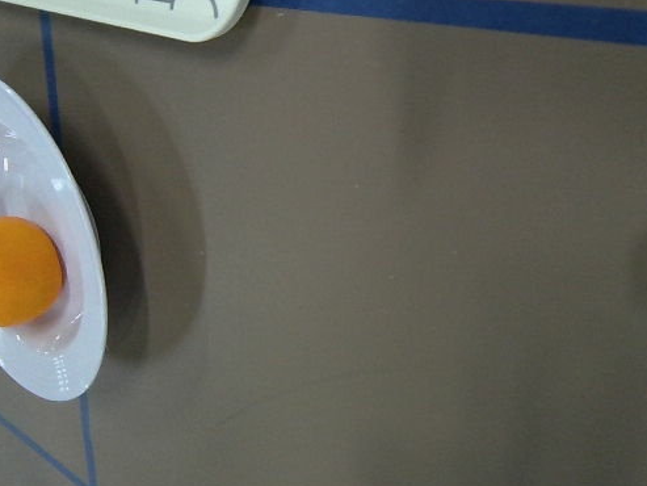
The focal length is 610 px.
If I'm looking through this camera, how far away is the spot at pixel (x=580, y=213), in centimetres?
Around 20.1 centimetres

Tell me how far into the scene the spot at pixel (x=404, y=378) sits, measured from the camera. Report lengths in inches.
Around 10.6 inches

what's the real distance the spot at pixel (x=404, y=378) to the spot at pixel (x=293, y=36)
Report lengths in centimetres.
Around 15.6 centimetres

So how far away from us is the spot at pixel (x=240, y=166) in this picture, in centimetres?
Around 29.4 centimetres

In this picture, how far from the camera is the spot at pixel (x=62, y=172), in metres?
Around 0.327 metres

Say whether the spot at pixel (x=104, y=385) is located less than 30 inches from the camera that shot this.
Yep

